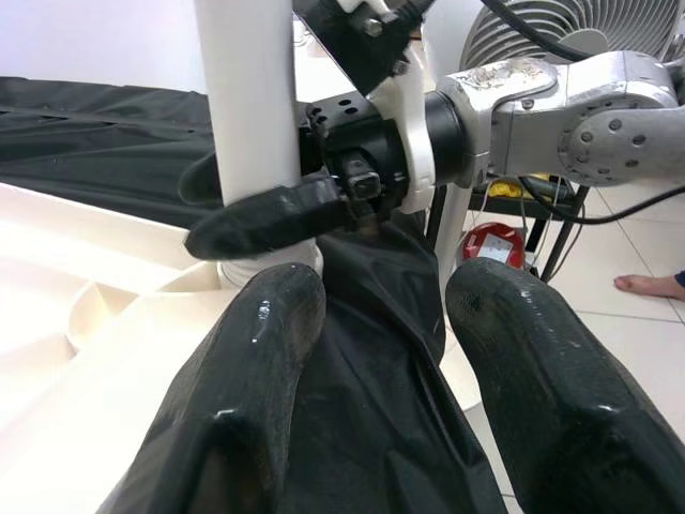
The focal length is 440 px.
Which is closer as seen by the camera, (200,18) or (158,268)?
(200,18)

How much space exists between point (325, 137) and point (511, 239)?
3.257 feet

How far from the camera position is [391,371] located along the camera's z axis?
20.8 centimetres

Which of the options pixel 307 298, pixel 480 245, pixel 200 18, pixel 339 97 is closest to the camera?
pixel 307 298

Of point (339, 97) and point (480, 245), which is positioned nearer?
point (339, 97)

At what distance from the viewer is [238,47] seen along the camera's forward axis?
0.16 meters

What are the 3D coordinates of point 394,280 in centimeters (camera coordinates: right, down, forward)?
(2.8, 1.6, 25.2)

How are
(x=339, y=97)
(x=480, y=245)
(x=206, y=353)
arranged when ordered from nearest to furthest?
(x=206, y=353)
(x=339, y=97)
(x=480, y=245)

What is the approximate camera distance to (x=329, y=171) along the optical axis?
0.20m

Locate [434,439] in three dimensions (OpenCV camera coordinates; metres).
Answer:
(0.038, 0.082, 0.186)

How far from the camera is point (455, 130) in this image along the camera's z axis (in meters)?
0.21

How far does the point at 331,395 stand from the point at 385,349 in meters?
0.04

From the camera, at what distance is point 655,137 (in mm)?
196

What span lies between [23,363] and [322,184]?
151 millimetres

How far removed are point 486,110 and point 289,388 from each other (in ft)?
0.58

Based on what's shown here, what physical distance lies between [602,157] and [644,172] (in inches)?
0.88

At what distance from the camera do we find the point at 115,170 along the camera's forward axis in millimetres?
358

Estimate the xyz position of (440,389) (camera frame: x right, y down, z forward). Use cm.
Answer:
(4.5, 6.5, 20.3)

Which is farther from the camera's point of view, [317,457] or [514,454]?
[317,457]

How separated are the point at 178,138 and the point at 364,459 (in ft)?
1.17

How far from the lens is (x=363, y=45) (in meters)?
0.17

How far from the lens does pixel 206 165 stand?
22.7 centimetres

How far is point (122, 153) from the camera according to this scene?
38.1cm
